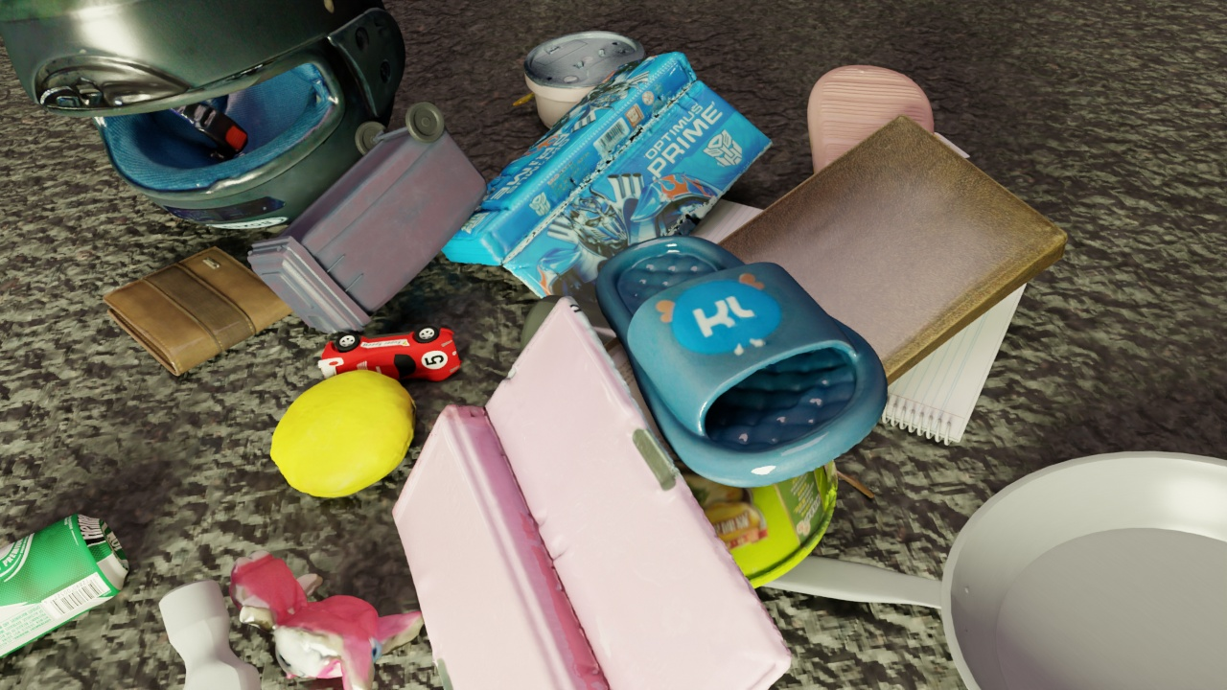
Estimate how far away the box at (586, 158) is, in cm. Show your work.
Edge pixels: (453, 262), (686, 57)
Actual size ≈ 24.6 cm
Size in pixels = sqrt((686 - 453)^2 + (262 - 57)^2) = 310 px
Focal length ≈ 880 px
Depth = focal length * actual size / size in pixels = 880 * 24.6 / 310 = 69.8 cm
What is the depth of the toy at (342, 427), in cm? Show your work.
Edge pixels: (272, 434), (414, 434)
Actual size ≈ 9.0 cm
Size in pixels = 414 - 272 = 142 px
Depth = focal length * actual size / size in pixels = 880 * 9.0 / 142 = 55.8 cm
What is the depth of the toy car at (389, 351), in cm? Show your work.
Edge pixels: (320, 356), (461, 362)
Actual size ≈ 9.7 cm
Size in pixels = sqrt((461 - 320)^2 + (362 - 356)^2) = 141 px
Depth = focal length * actual size / size in pixels = 880 * 9.7 / 141 = 60.5 cm
